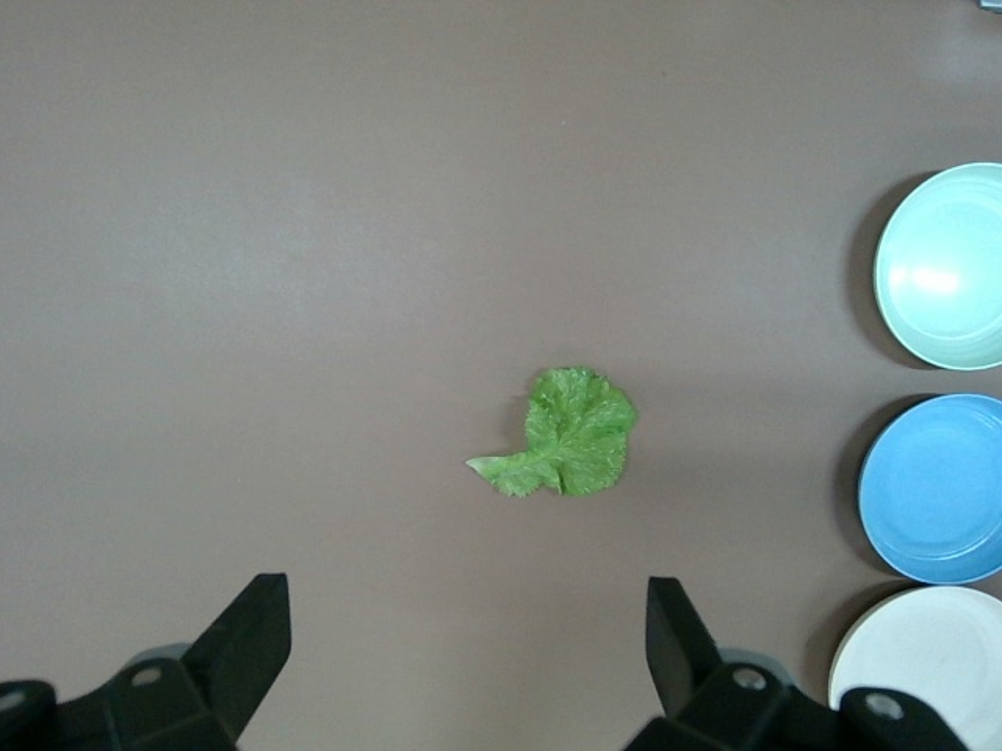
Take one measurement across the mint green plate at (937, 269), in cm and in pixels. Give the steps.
Real size: about 18.3 cm
Edges: (937, 176), (937, 365)
Apparent size = 365 - 176 = 189 px
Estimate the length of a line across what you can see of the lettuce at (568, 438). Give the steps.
Real size: about 14.3 cm
Edges: (520, 496), (613, 386)
Apparent size = sqrt((613 - 520)^2 + (496 - 386)^2) = 144 px
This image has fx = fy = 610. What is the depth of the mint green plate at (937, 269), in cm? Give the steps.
Depth = focal length * real size / apparent size = 610 * 18.3 / 189 = 59.1 cm
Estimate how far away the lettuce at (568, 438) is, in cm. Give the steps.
Depth = focal length * real size / apparent size = 610 * 14.3 / 144 = 60.6 cm
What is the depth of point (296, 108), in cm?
56.9
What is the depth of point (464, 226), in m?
0.587
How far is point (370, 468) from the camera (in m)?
0.608
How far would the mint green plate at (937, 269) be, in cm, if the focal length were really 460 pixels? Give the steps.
Depth = focal length * real size / apparent size = 460 * 18.3 / 189 = 44.5 cm
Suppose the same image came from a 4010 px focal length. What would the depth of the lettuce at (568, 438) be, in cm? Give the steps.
Depth = focal length * real size / apparent size = 4010 * 14.3 / 144 = 398.2 cm
